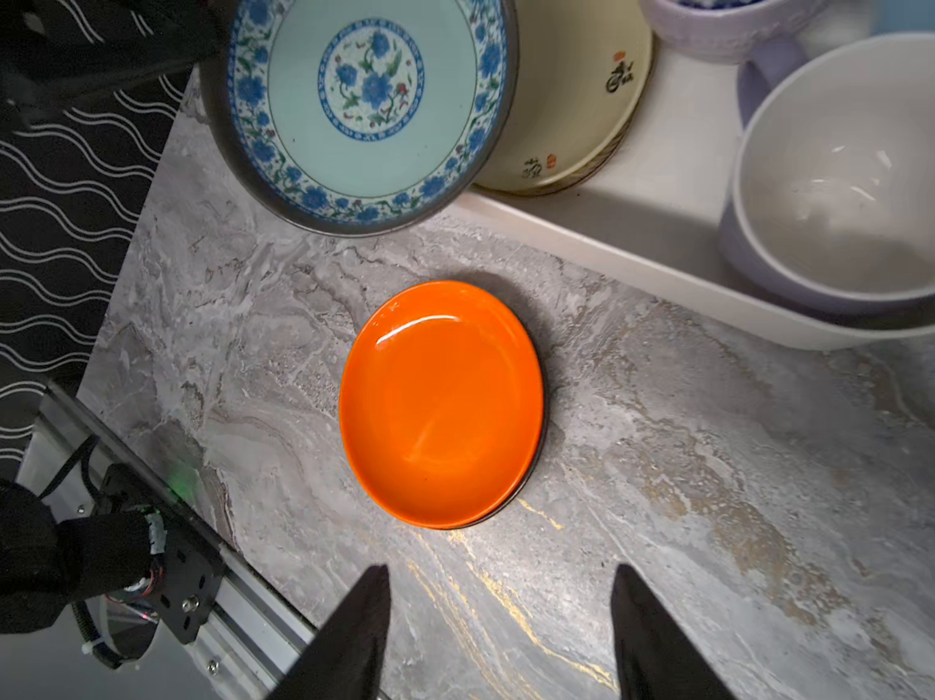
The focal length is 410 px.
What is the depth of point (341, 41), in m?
0.212
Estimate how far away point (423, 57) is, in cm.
20.9
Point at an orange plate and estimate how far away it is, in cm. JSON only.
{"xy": [443, 376], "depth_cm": 29.1}
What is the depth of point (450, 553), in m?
0.277
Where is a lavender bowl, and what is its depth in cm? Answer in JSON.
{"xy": [715, 36], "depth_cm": 20.3}
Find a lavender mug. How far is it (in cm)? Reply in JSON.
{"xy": [902, 161], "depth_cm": 17.4}
